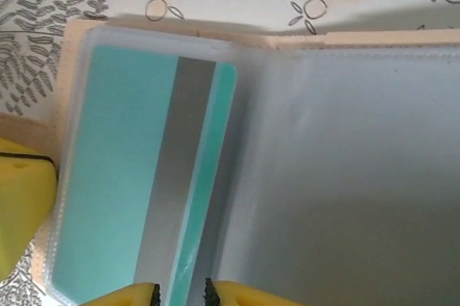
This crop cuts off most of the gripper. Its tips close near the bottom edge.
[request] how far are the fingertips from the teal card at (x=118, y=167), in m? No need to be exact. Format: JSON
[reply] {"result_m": 0.05}
